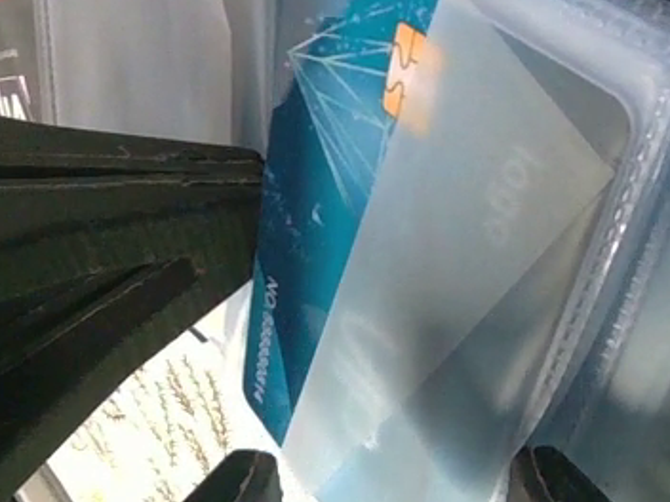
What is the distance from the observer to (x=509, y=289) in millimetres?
87

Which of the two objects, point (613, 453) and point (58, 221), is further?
point (58, 221)

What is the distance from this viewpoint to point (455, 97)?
0.085 meters

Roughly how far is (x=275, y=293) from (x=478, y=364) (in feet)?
0.137

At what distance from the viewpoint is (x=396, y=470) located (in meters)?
0.111

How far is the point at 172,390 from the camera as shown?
0.673ft

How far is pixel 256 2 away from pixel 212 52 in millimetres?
15

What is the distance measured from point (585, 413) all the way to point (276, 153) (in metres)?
0.056

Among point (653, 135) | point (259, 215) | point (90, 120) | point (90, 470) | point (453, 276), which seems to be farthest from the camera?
point (90, 470)

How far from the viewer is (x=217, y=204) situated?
0.398 feet

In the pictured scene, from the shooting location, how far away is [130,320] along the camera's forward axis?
0.426 feet

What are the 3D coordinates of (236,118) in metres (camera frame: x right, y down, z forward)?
(-0.015, -0.020, 0.126)

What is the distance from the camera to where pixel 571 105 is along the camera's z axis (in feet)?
0.245

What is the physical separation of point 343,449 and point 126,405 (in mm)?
128

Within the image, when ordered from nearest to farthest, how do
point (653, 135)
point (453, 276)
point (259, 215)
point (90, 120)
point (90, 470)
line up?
point (653, 135) < point (453, 276) < point (259, 215) < point (90, 120) < point (90, 470)

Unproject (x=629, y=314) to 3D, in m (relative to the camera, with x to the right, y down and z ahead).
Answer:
(0.029, 0.006, 0.078)

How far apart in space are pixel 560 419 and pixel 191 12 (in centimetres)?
8.1

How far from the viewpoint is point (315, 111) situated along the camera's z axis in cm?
10.7

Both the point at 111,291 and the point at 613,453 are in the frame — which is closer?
the point at 613,453

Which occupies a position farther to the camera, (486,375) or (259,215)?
(259,215)

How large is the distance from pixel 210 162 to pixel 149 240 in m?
0.015

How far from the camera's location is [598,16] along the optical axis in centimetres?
7.1

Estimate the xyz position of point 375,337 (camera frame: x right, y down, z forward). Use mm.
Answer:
(5, 11, 107)
